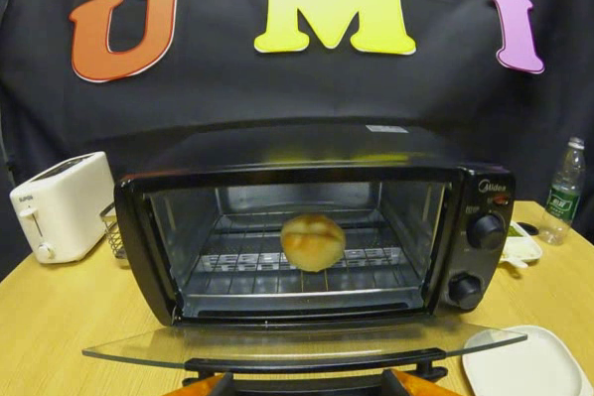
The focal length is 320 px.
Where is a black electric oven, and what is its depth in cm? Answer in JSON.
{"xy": [485, 221], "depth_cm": 22.5}
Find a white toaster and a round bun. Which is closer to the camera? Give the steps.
White toaster: at (65, 206), depth ≈ 37.0 cm
Round bun: at (313, 241), depth ≈ 29.5 cm
Compare the depths: 29.5 < 37.0
Answer: round bun
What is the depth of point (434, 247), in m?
0.259
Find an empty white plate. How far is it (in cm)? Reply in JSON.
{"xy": [526, 370], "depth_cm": 23.7}
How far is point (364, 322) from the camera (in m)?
0.296
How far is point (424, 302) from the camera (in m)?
0.293
